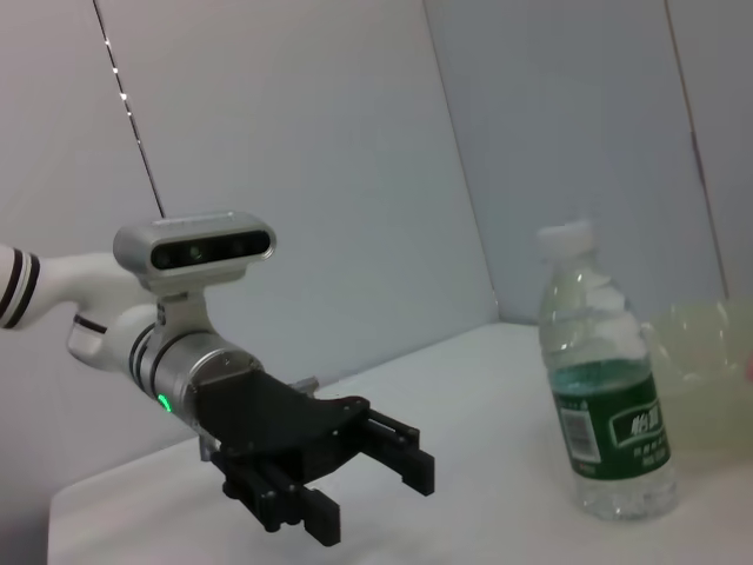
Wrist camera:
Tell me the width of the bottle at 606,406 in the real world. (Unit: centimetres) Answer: About 5.9 centimetres.
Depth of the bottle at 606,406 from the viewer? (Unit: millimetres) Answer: About 404 millimetres.
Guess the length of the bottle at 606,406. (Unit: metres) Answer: About 0.179 metres.
